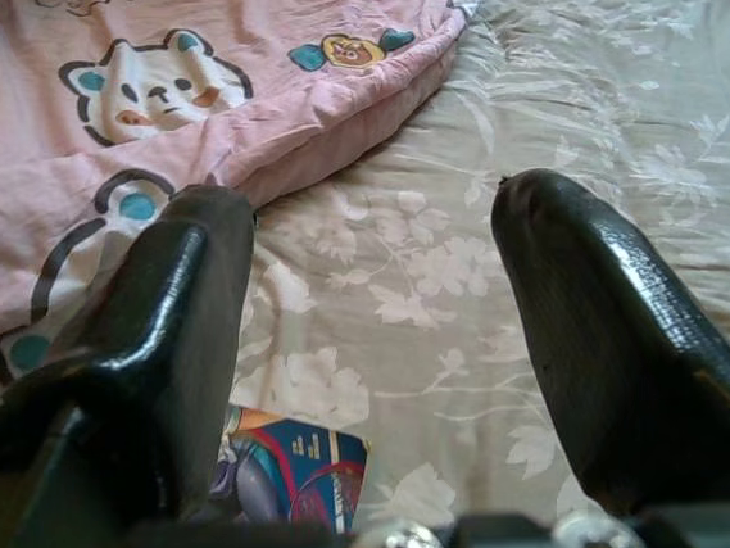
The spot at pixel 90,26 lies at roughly 632 mm from the camera.
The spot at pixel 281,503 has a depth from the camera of 325 mm.
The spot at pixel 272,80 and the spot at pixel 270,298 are 290 mm apart.
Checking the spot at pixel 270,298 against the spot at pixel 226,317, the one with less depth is the spot at pixel 226,317.
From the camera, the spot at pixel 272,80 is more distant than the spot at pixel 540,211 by 513 mm.
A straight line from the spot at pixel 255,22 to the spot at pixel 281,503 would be 579 mm long.
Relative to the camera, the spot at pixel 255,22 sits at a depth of 659 mm.
